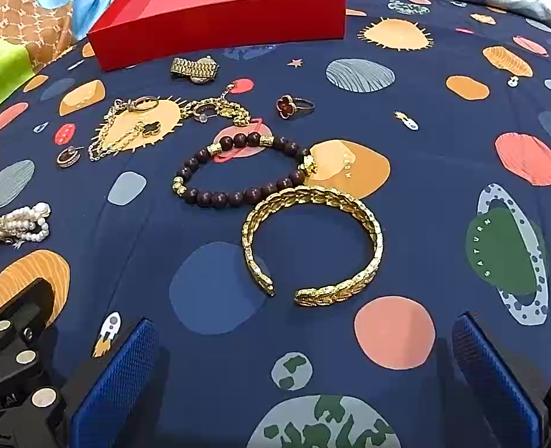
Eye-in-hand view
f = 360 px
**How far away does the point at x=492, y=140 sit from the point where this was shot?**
Approximately 18.7 cm

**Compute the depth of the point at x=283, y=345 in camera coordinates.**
Approximately 12.7 cm

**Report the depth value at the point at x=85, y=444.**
Approximately 6.3 cm

